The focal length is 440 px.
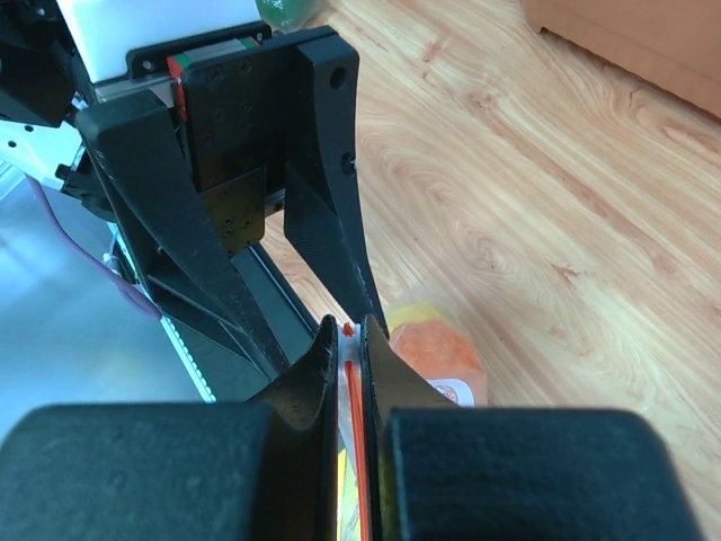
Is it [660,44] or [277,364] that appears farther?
[660,44]

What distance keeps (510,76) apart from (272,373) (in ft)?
1.35

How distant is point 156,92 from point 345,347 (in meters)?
0.09

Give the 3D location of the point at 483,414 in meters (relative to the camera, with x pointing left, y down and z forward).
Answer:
(-0.010, 0.011, 0.034)

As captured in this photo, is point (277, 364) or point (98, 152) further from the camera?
point (277, 364)

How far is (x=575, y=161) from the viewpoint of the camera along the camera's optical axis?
39.7 cm

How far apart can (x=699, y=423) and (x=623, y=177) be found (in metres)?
0.20

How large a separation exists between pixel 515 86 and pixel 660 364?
288 millimetres

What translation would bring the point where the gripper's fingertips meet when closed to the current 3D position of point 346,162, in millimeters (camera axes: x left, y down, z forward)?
(2, -61, 19)

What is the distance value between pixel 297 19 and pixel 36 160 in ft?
1.09

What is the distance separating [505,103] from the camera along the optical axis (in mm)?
435

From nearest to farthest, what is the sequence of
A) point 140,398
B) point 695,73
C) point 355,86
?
point 355,86
point 695,73
point 140,398

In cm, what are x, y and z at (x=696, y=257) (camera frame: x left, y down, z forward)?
(-27.4, -0.9, 34.6)

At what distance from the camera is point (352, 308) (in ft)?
0.64

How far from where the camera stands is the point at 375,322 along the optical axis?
13.7cm

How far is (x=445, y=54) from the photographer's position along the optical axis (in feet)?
1.55

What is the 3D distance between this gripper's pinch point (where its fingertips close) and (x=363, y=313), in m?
0.04

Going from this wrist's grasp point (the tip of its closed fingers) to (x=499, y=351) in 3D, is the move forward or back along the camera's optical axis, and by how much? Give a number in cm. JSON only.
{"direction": "forward", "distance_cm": 22.3}

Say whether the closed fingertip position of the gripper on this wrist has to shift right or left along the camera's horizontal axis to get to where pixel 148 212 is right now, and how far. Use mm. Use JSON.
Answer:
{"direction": "left", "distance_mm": 59}

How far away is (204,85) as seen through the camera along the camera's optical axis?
0.427 feet

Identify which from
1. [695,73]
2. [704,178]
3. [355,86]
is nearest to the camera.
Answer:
[355,86]

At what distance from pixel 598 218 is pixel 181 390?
1.430 feet

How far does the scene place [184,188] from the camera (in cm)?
13.0

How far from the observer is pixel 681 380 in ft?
1.07

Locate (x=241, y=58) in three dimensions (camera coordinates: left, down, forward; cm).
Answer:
(3.5, -6.4, 13.2)

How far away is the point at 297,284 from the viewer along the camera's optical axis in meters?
0.45
